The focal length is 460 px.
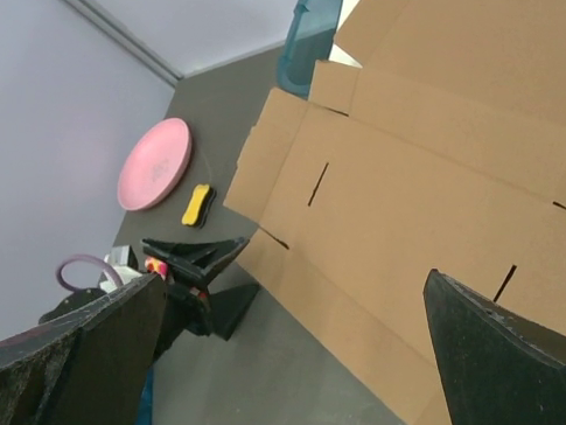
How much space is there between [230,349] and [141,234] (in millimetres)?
348

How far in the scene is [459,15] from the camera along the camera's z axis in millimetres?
470

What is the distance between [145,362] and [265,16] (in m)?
0.800

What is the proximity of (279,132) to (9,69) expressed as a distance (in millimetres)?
545

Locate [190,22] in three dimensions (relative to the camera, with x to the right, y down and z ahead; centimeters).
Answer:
(-17.8, -36.8, 89.9)

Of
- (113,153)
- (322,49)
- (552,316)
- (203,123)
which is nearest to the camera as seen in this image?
(552,316)

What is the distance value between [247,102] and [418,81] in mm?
400

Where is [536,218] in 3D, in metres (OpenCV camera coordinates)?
(0.216, 0.005, 0.378)

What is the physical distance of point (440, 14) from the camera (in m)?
0.487

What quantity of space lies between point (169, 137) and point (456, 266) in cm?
65.1

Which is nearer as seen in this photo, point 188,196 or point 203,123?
point 188,196

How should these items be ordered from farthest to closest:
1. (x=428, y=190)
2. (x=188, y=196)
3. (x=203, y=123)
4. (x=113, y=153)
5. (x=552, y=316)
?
1. (x=113, y=153)
2. (x=203, y=123)
3. (x=188, y=196)
4. (x=428, y=190)
5. (x=552, y=316)

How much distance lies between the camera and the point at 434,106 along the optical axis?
466mm

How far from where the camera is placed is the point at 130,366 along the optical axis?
12.1cm

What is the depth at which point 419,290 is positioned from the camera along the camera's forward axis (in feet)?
1.507

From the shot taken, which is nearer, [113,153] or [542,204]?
[542,204]

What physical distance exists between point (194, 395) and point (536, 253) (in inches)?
17.68

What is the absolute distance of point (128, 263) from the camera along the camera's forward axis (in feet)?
1.870

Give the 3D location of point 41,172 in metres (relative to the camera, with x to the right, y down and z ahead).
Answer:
(-0.443, -0.074, 0.858)

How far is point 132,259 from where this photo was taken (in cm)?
58.4

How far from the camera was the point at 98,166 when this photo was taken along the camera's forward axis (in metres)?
0.936

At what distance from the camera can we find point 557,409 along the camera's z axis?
0.072 m

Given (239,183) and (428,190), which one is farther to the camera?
(239,183)
